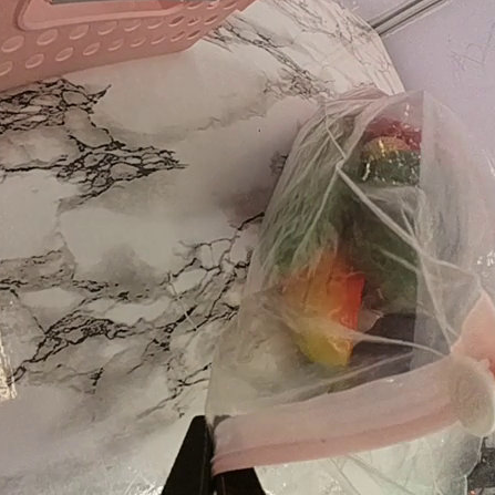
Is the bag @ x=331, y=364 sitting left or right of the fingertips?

right

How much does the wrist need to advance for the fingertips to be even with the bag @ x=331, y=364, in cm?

7.4 centimeters

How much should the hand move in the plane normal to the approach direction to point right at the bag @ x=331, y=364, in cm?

right: 6.3 centimeters; down: 4.9 centimeters

